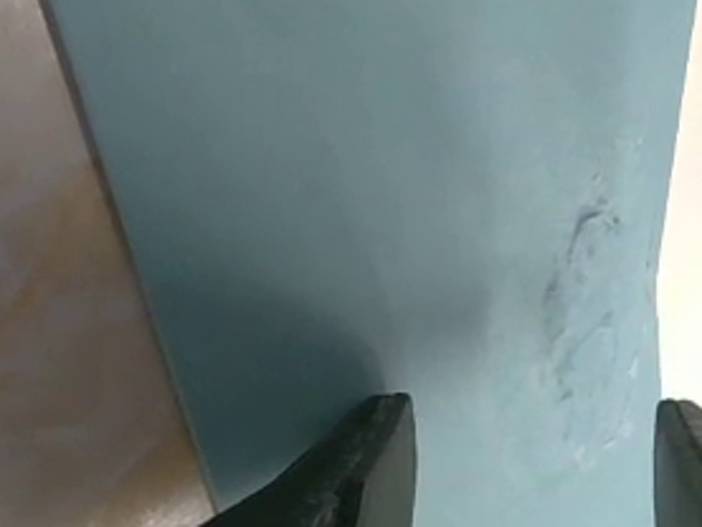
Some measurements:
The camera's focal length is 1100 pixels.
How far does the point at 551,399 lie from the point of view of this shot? ~17.2 centimetres
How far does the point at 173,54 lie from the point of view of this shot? ~11.0 centimetres
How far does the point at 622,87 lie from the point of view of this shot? ~14.8 centimetres
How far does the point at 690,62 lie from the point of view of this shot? ~16.1 centimetres
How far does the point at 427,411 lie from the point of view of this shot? ~15.5 centimetres
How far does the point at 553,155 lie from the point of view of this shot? ~14.6 centimetres
